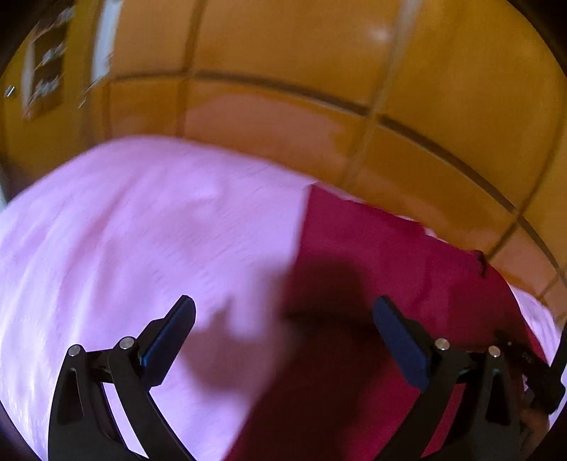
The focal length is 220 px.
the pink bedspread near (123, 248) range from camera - 16.5 centimetres
